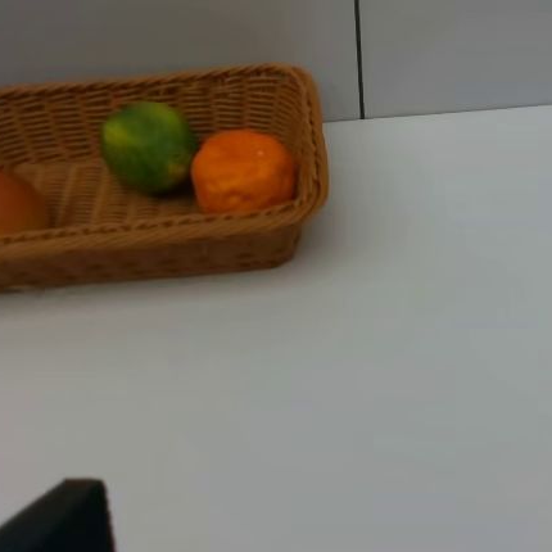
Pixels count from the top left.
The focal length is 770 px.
The gripper must shift which way to line up with the orange fruit at column 243, row 172, left or right? Format: JSON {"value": "left"}
The gripper must shift which way to line up with the light tan basket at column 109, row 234, left or right? Format: JSON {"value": "left"}
gripper pushed 20 cm where it points... still short of the light tan basket? Format: JSON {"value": true}
